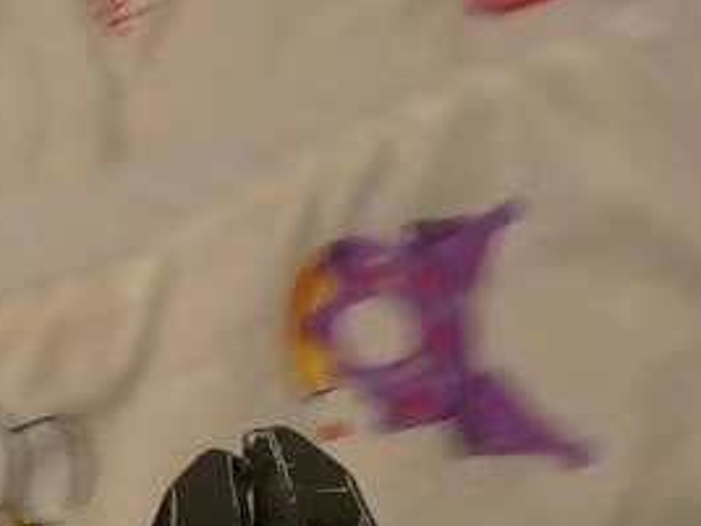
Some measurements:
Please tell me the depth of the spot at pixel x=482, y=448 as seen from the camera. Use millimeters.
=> 438 mm
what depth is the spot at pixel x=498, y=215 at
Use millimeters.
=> 475 mm
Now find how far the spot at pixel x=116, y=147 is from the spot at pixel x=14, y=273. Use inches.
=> 6.6 in
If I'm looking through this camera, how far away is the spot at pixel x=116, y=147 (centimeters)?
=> 60.6 cm
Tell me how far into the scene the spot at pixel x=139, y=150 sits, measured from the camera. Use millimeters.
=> 609 mm
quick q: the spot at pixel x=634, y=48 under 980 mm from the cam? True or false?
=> true
